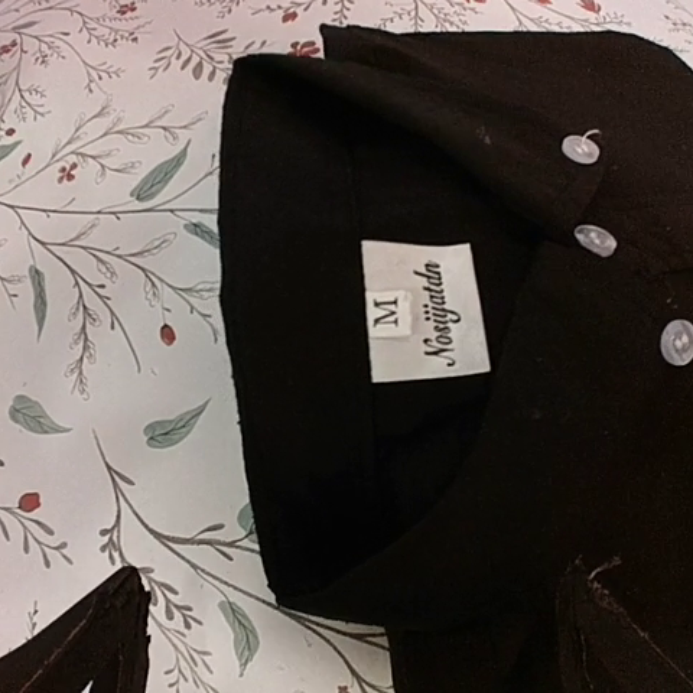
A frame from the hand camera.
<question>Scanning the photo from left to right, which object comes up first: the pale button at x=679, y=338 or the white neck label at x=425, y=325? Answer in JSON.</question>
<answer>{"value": "the white neck label"}</answer>
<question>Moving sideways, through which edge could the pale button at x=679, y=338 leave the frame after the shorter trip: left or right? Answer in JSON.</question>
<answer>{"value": "right"}</answer>
